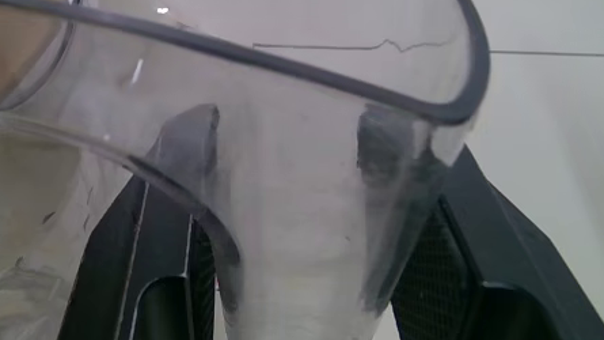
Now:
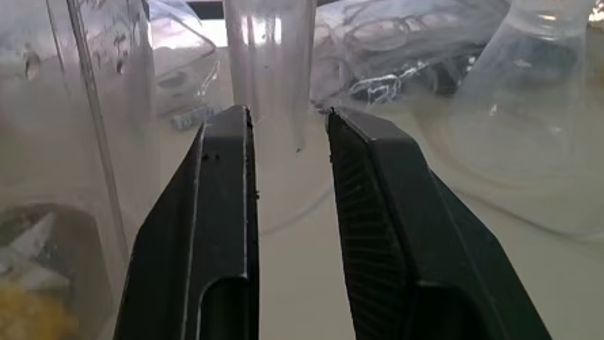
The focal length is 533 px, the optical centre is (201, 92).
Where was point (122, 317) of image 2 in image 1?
on the gripper
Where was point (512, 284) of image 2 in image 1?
on the gripper
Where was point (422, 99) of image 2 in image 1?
out of view
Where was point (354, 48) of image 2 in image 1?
out of view
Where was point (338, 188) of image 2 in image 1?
on the gripper
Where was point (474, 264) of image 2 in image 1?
on the gripper
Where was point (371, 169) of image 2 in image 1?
on the gripper
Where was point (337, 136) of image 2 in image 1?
on the gripper
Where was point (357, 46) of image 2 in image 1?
out of view
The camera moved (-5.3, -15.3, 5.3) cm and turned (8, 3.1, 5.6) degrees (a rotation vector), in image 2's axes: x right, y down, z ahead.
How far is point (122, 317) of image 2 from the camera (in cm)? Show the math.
In image 1: it moves with the camera, so can't triangulate
Depth by eye ≈ 6.2 cm
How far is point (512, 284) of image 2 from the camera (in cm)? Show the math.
In image 1: it moves with the camera, so can't triangulate
Depth by eye ≈ 5.9 cm
